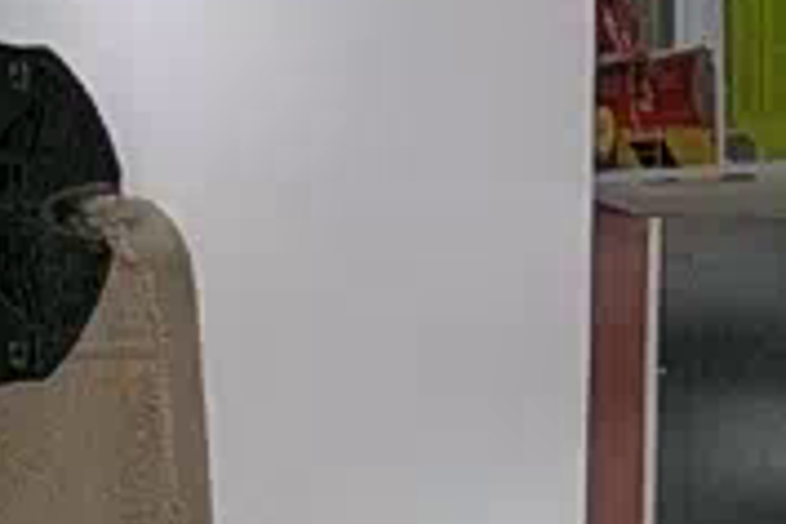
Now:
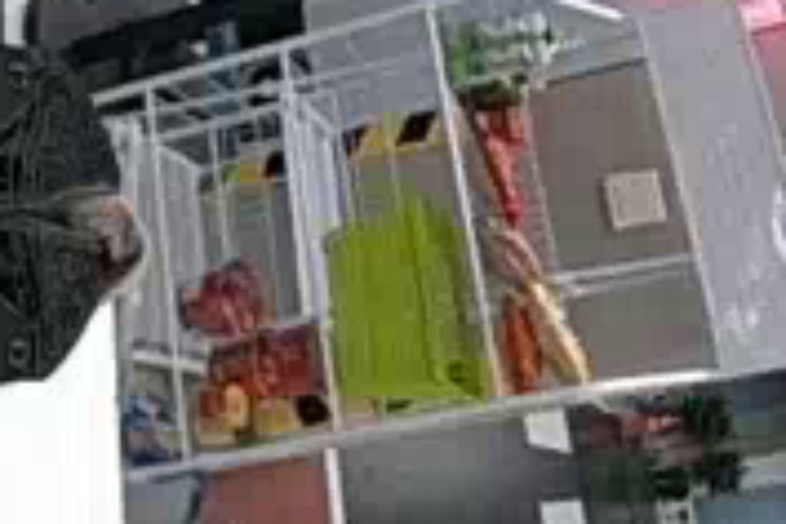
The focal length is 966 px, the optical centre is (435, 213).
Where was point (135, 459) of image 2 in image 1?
hidden
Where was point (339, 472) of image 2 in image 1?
[659, 248]
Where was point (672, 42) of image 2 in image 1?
out of view
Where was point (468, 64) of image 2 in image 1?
out of view
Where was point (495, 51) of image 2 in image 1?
out of view
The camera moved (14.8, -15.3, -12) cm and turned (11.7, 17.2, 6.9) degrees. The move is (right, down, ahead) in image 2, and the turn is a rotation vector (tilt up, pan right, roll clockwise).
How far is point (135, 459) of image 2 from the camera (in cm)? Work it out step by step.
In image 1: hidden, so can't triangulate
Depth ≈ 170.8 cm
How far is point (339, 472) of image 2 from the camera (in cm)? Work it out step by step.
In image 1: (659, 248)
Lens distortion: small
Corrected for the turn = (659, 248) rotated by (-11.7, -17.2, -6.9) degrees = (381, 437)
Disparity in x = 381 - 339 = 42 px
Pixels from centre = 381 - 435 = -54 px
Depth = (focal length × move right - pixels from centre × move ahead) / disparity = (966 × 14.8 - (-54) × (-12)) / 42 = (14296.8 - 648) / 42 = 13648.8 / 42 = 325.0 cm
